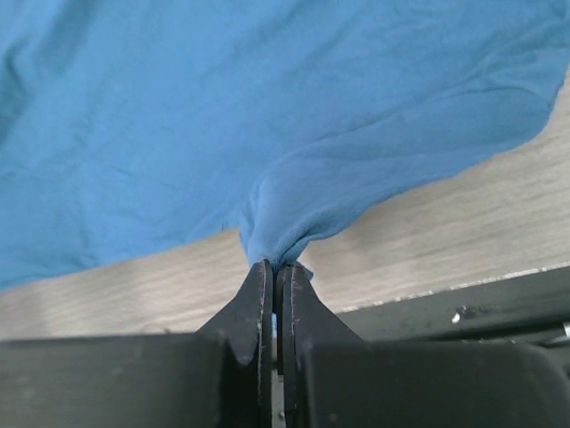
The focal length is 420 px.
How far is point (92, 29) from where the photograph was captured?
45.1 centimetres

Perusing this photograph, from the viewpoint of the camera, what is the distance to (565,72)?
0.280m

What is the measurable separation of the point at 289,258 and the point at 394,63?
23.9cm

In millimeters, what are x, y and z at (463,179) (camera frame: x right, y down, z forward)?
(135, -26, 318)

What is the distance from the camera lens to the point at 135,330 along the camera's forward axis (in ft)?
1.561

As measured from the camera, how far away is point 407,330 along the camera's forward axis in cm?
34.4

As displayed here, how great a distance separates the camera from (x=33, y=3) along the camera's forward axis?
483 millimetres

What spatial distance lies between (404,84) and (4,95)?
424 mm

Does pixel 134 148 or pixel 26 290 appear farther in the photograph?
pixel 26 290

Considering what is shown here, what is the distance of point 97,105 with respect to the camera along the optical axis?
45.7 cm

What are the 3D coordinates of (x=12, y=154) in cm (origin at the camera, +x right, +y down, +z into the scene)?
(-29.3, -6.4, 45.2)

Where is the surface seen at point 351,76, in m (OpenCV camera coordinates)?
(0.054, -0.111, 0.346)

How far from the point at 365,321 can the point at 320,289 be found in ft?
0.156

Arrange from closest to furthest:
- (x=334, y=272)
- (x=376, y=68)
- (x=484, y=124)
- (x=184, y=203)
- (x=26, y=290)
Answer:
(x=484, y=124), (x=376, y=68), (x=334, y=272), (x=184, y=203), (x=26, y=290)

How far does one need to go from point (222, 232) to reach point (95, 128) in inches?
7.13

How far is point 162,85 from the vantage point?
42.8 cm

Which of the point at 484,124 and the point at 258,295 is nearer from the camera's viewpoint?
the point at 258,295

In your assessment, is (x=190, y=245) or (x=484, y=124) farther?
(x=190, y=245)

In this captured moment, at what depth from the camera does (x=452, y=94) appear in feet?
1.006

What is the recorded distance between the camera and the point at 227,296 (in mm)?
418

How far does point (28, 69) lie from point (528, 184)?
1.657 ft

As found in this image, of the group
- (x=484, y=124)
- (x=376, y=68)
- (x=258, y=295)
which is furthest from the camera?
(x=376, y=68)
